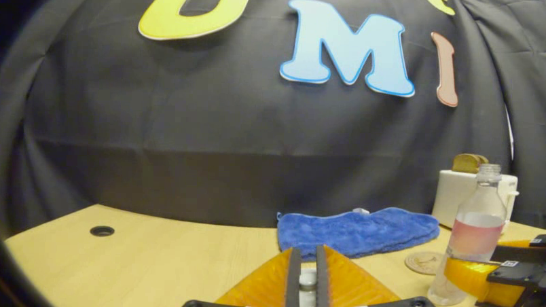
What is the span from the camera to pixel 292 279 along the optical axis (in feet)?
0.303

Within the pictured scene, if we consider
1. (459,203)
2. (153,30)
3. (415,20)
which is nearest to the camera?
(459,203)

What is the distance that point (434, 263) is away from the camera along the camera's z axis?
0.246 metres

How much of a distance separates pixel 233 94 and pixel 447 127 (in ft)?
2.164

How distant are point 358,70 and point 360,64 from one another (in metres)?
0.025

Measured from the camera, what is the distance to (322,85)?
49.2 centimetres

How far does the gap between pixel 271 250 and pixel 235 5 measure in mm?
670

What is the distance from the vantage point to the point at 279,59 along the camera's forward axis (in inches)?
18.91

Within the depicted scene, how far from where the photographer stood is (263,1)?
474 millimetres

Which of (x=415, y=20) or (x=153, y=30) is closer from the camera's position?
(x=153, y=30)

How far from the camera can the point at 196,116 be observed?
45.6 centimetres

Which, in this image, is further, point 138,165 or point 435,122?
point 435,122

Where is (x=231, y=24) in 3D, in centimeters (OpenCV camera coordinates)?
(-12.1, -37.6, 46.3)

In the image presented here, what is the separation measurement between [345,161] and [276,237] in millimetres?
256

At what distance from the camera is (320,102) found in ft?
1.612

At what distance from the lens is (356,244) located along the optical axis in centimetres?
34.3

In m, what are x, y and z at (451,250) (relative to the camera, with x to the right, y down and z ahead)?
(0.200, 0.130, 0.161)

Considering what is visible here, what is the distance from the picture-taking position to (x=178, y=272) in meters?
0.253

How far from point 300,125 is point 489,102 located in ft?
2.731

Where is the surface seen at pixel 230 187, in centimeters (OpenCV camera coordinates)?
(-9.6, 8.5, 47.1)

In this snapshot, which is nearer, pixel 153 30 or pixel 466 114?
pixel 153 30

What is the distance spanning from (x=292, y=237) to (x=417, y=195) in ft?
1.377

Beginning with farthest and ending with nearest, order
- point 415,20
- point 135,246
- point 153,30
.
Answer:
1. point 415,20
2. point 153,30
3. point 135,246
